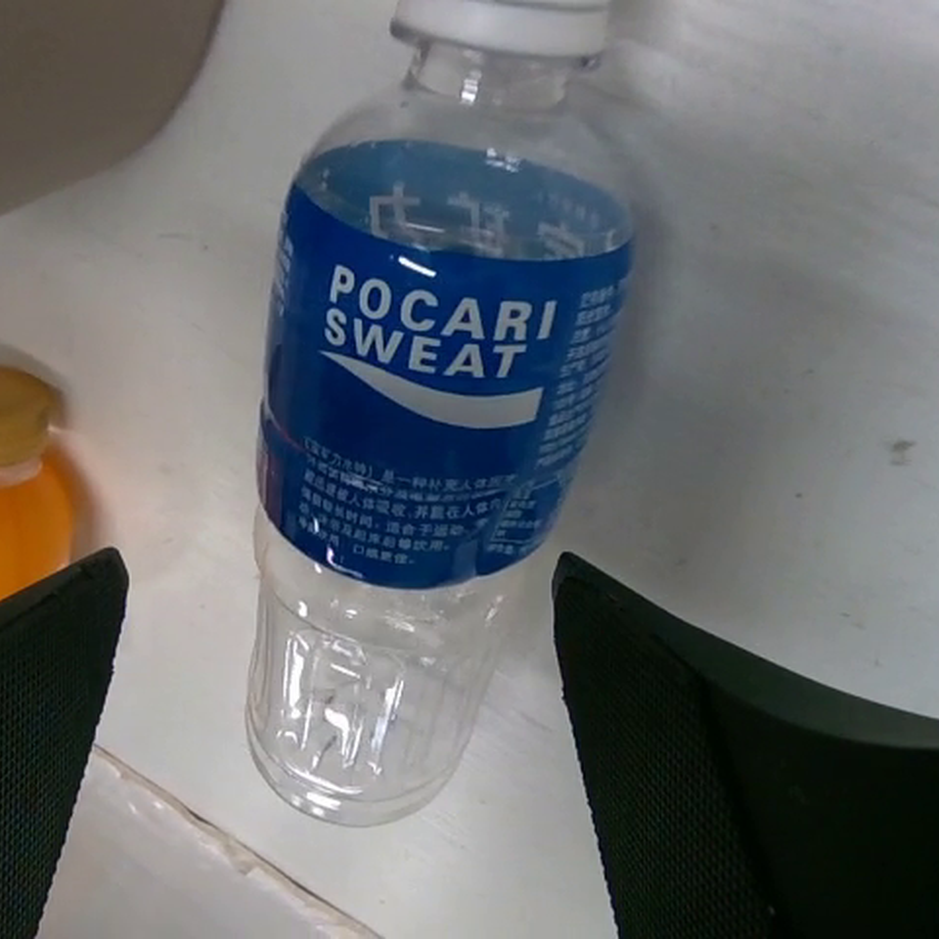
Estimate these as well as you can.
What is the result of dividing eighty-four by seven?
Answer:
Twelve
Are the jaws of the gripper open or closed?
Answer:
They are open.
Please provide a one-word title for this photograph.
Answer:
Bottle
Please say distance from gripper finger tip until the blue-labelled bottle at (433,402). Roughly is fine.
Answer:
roughly 0.04 metres
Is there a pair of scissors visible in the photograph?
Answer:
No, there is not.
